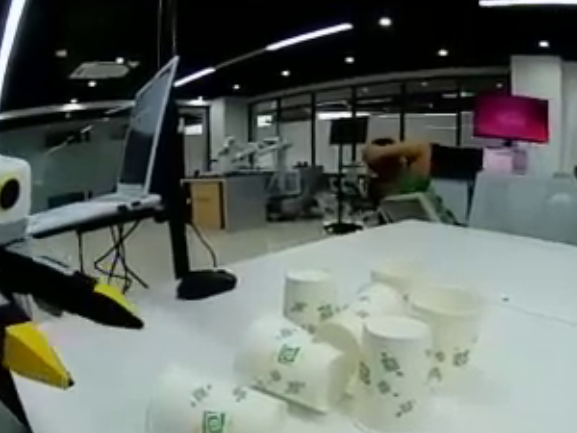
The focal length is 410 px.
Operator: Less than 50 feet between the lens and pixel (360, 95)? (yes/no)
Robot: yes
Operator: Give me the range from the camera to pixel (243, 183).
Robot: around 17.2 feet
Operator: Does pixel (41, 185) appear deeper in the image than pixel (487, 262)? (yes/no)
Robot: yes
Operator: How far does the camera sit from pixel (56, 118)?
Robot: around 17.9 feet
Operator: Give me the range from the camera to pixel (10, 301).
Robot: around 0.7 feet
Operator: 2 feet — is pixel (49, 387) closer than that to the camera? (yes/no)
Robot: yes
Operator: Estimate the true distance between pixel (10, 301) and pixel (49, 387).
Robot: around 0.7 feet
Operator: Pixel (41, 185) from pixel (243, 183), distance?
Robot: around 10.2 feet
